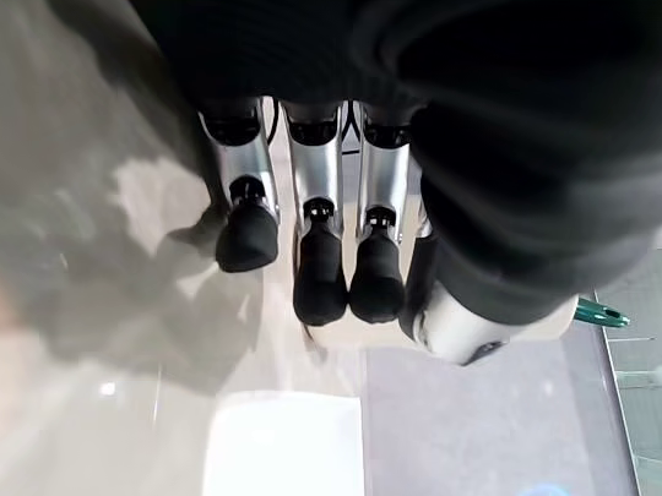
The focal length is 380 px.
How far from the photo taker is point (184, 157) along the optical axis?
123mm

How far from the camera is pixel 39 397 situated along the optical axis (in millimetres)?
69

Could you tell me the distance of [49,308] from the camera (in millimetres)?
74

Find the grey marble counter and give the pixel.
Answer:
(70,363)

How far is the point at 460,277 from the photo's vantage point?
0.080m

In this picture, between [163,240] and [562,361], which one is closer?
[163,240]

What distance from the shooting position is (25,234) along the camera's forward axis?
0.072 meters

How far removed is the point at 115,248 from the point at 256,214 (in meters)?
0.043

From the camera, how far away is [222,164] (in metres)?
0.124

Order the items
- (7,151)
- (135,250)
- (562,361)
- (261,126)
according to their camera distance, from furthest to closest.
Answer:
1. (562,361)
2. (261,126)
3. (135,250)
4. (7,151)

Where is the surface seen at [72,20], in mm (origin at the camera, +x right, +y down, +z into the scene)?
(-54, -48, 88)

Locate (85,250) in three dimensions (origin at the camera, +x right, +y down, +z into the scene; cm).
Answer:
(-5.0, 0.1, 8.3)

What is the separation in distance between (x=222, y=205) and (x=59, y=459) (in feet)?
0.304

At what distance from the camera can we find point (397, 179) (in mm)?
132

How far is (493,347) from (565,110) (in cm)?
7.5

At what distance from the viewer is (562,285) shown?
0.218ft

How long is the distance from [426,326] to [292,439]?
0.124 meters

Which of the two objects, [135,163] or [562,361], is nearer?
[135,163]
